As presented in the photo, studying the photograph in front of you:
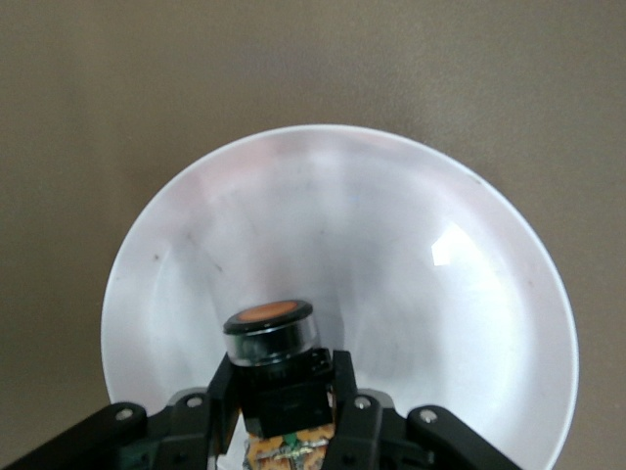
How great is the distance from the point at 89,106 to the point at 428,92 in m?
0.145

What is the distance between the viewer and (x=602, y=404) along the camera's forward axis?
154 millimetres

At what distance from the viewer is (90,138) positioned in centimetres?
16.8

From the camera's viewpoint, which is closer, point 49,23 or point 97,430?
point 97,430

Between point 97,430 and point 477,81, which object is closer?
point 97,430

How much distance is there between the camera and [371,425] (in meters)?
0.105

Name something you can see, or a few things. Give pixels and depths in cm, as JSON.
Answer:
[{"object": "orange switch", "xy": [269, 338], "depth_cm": 13.5}, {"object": "pale pink plate", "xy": [411, 246], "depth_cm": 15.0}]

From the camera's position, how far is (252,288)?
0.162 m

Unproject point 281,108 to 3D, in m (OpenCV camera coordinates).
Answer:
(-0.014, -0.052, 0.154)

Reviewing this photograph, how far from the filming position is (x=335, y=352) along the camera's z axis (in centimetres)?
15.8

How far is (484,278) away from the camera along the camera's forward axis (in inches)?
5.77

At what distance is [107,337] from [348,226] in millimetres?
113

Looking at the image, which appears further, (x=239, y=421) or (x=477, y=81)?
(x=239, y=421)

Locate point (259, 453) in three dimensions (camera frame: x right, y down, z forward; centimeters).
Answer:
(-2.0, 7.9, 13.6)

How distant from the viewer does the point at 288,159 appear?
0.478ft

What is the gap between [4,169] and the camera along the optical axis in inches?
6.93

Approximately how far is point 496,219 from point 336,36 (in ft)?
0.303

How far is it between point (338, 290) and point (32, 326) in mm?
155
